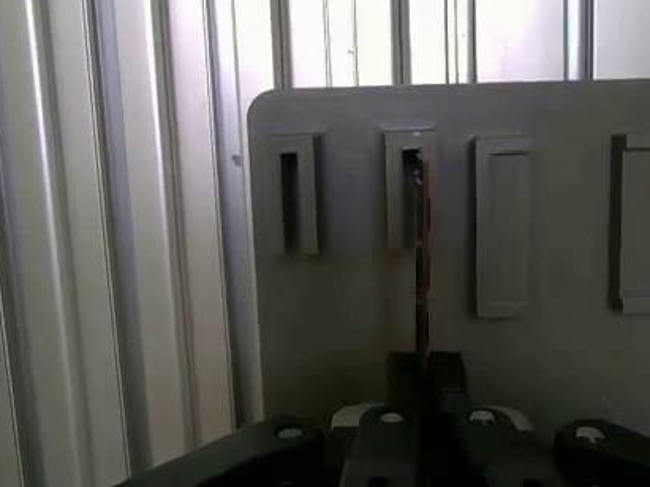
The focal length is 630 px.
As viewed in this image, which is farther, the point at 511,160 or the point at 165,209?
the point at 165,209

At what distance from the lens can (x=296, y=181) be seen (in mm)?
190

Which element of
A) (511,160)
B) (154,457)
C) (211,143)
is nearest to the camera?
(511,160)

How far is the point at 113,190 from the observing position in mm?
220

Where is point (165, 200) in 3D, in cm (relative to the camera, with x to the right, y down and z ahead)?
(-5.4, -1.5, 21.8)

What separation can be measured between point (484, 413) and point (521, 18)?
135 millimetres

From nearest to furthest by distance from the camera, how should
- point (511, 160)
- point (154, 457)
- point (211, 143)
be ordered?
1. point (511, 160)
2. point (211, 143)
3. point (154, 457)

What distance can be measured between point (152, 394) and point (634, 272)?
0.171m

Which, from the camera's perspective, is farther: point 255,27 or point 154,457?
point 154,457

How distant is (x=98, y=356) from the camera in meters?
0.230

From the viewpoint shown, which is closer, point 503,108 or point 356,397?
point 503,108

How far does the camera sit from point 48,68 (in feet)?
0.699

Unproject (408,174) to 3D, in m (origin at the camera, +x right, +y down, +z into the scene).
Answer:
(0.026, -0.022, 0.194)

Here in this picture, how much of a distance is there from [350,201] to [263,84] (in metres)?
0.049

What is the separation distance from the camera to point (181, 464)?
103 mm

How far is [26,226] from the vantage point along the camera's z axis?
0.733 ft

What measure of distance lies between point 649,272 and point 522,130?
62mm

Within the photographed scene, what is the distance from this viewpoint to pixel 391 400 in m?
0.130

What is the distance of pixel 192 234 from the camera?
22.0 cm

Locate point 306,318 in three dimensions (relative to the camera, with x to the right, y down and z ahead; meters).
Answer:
(-0.006, 0.025, 0.214)

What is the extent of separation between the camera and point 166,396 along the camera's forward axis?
232 mm

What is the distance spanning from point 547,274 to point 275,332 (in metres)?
0.094
